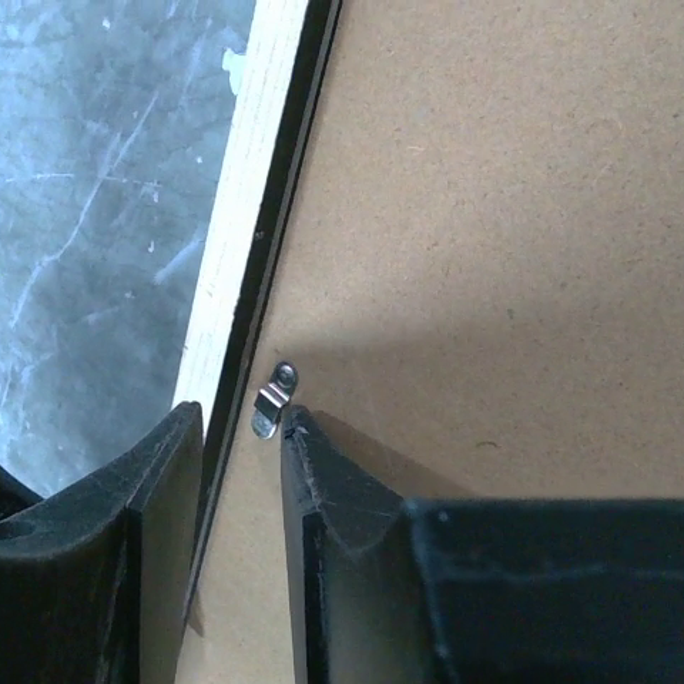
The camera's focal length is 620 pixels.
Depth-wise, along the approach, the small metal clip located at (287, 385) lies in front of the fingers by 1.2 cm.
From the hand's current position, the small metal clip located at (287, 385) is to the right.
